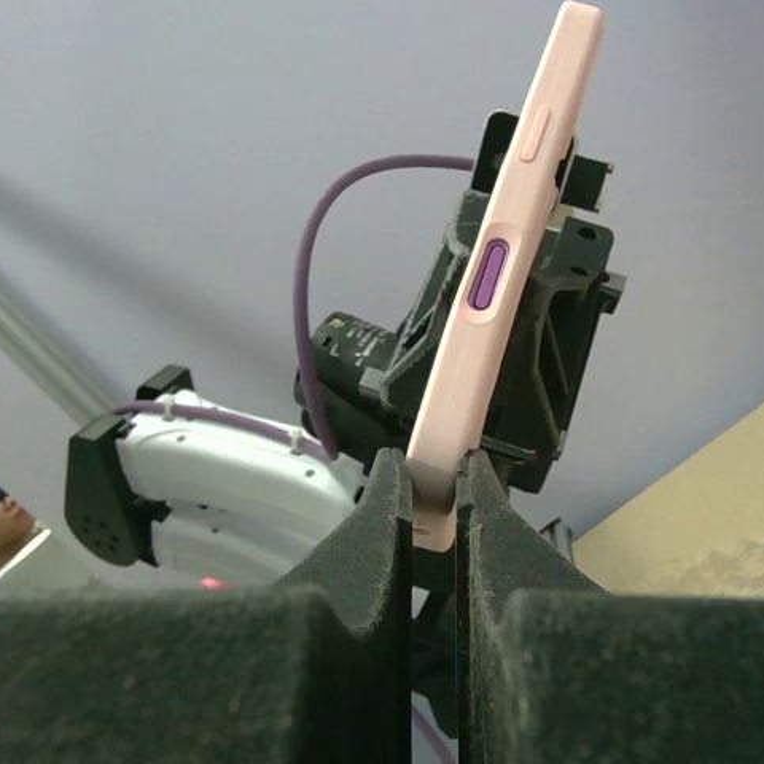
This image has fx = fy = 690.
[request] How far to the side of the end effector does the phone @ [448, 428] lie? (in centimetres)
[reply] right: 0.2
